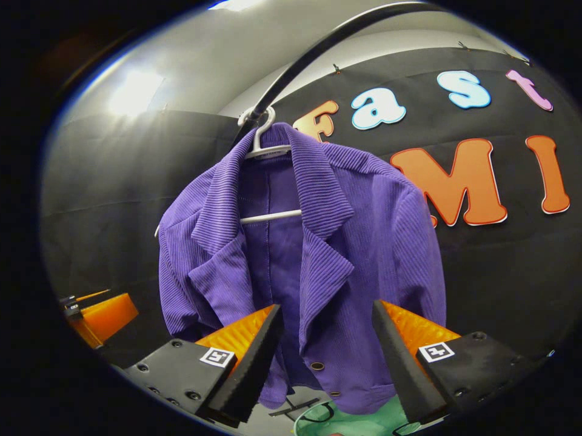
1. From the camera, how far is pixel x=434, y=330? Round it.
7 centimetres
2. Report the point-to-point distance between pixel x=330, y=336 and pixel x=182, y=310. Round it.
23 centimetres
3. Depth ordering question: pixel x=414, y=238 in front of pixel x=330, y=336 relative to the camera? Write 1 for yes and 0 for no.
1
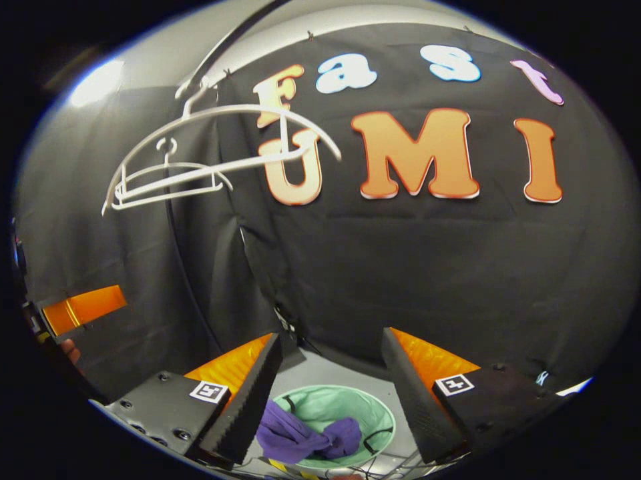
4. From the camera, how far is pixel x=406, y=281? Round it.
67 centimetres
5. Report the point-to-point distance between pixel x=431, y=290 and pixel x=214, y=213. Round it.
105 centimetres
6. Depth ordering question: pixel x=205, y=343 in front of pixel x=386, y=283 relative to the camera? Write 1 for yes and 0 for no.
0
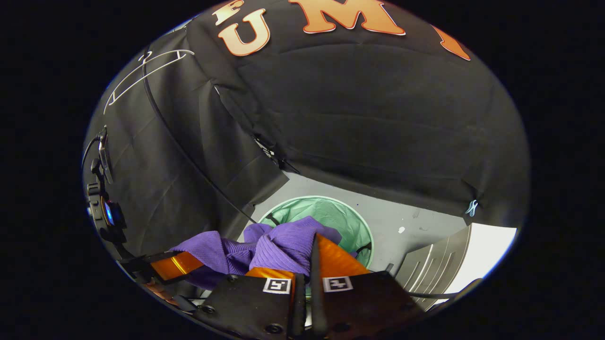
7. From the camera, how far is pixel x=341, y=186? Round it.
89 centimetres
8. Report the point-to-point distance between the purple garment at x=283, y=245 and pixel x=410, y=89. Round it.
59 centimetres
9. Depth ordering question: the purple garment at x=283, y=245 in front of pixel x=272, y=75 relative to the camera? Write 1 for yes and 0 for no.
1
